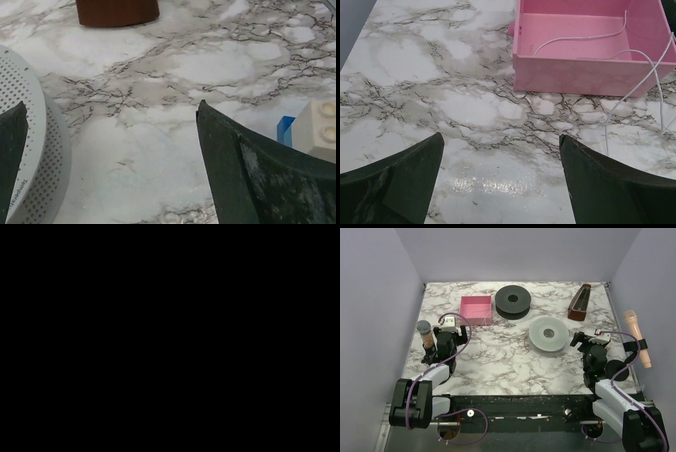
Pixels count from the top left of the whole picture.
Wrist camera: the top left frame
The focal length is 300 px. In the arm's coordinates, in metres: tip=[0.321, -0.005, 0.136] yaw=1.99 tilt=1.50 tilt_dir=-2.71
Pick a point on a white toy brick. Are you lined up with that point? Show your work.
White toy brick: at (330, 131)
Going straight down, the gripper lands at: (140, 186)
Gap right in the picture ~ 0.122 m
Gap up in the picture ~ 0.004 m
Picture right, in the arm's axes = (cos(yaw), sin(yaw)) = (cos(1.99), sin(1.99)) = (-0.407, 0.913)
Picture up, in the arm's axes = (-sin(yaw), cos(yaw)) = (-0.913, -0.407)
Move = gap right * picture right + gap up * picture up = 0.122 * (-0.407, 0.913) + 0.004 * (-0.913, -0.407) = (-0.053, 0.110) m
Target = tip + move = (0.321, -0.005) + (-0.053, 0.110) = (0.268, 0.105) m
Distance to move = sqrt((-0.053)**2 + 0.110**2) = 0.122 m
Lined up (within 0.02 m)? 0.122 >= 0.02, so no
